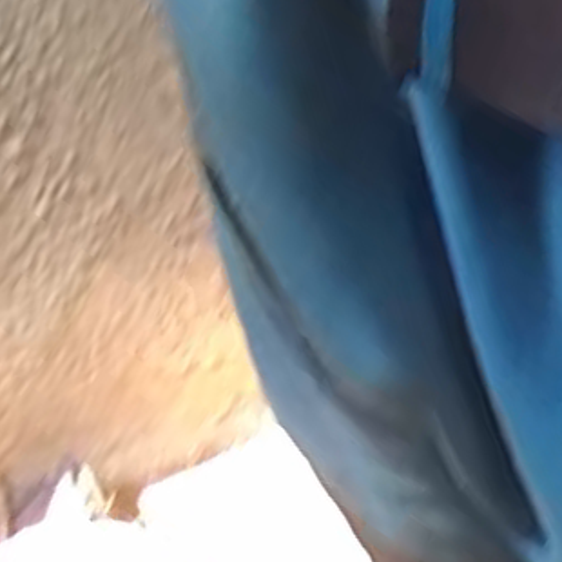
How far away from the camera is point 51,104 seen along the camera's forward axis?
1415 mm

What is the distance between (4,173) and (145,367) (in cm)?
40.4

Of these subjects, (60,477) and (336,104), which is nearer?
(336,104)

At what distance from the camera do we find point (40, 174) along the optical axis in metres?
1.464

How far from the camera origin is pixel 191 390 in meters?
1.778

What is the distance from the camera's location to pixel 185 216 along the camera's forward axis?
1.612m

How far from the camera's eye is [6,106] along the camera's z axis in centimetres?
138.5

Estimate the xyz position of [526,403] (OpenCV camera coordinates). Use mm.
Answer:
(45, 23, 221)

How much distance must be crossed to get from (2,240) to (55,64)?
0.236 meters

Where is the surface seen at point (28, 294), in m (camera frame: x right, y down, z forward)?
(-0.329, 0.018, 1.554)

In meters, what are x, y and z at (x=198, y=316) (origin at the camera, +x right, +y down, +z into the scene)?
(-0.119, 0.051, 1.723)

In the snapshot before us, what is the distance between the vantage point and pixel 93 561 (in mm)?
1556

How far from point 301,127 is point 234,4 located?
25 mm

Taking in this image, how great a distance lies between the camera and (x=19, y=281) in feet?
5.041

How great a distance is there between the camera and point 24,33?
135.0cm

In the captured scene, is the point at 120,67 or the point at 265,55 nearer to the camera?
the point at 265,55

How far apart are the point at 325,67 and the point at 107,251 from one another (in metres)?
1.382

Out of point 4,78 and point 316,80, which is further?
point 4,78

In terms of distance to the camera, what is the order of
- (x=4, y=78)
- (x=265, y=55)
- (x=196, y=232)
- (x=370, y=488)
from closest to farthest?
(x=265, y=55)
(x=370, y=488)
(x=4, y=78)
(x=196, y=232)

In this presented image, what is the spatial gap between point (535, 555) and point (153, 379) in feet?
4.897

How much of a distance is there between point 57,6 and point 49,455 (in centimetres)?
66.1

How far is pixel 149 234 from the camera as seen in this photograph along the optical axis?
1.604m

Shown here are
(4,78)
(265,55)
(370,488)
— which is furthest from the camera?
(4,78)
